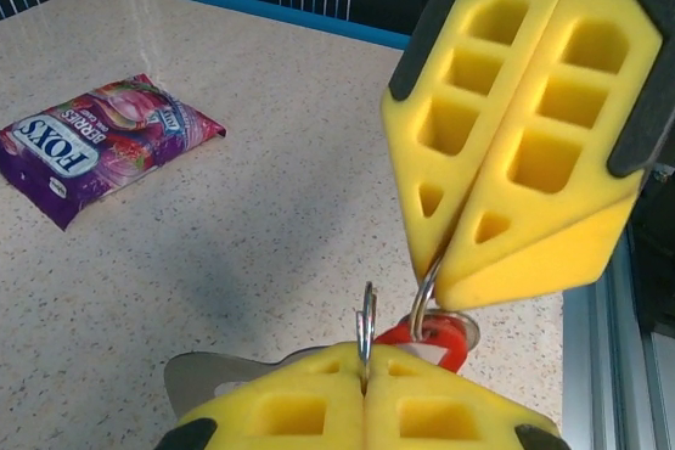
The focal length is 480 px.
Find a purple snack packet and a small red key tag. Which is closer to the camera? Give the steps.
Purple snack packet: pixel (68, 156), depth: about 38.6 cm
Small red key tag: pixel (444, 332), depth: about 10.1 cm
Comparison: 10.1 < 38.6
Answer: small red key tag
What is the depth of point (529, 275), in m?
0.086
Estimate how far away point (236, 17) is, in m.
0.665
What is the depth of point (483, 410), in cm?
6.7
